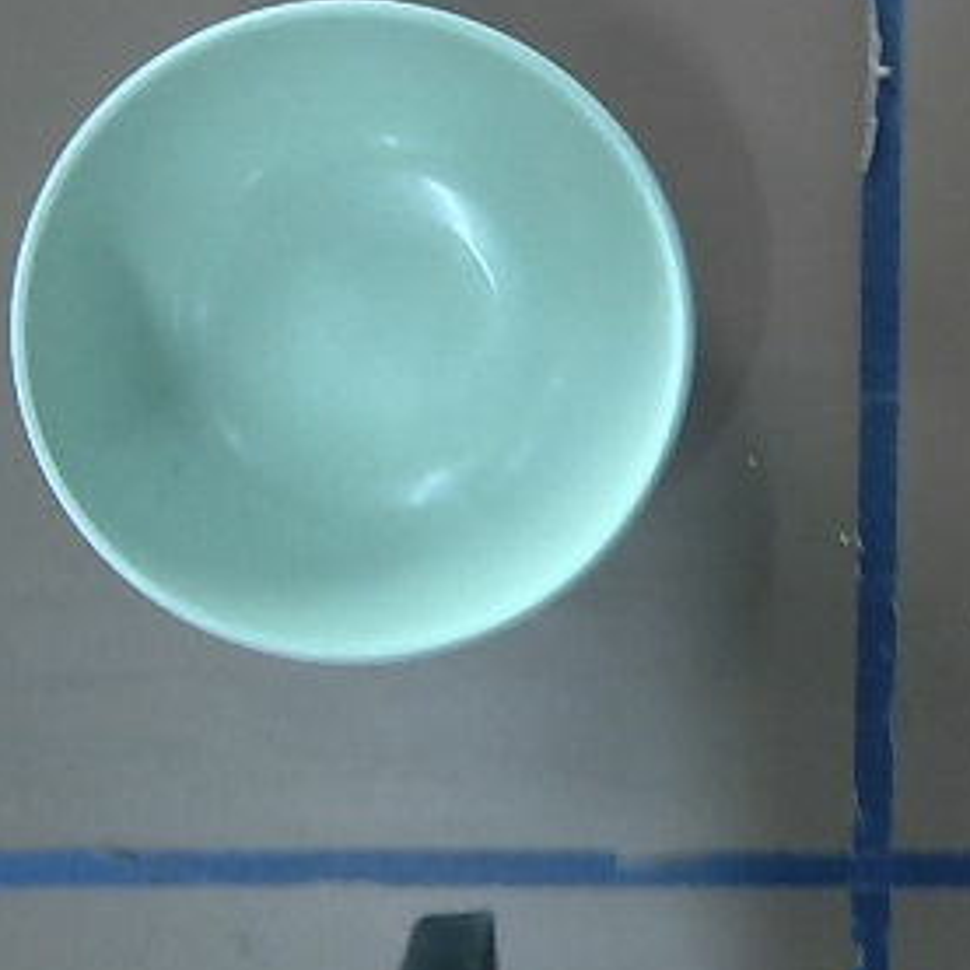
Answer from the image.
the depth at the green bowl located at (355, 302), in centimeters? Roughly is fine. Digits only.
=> 40
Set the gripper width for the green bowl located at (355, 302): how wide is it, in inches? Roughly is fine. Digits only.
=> 6
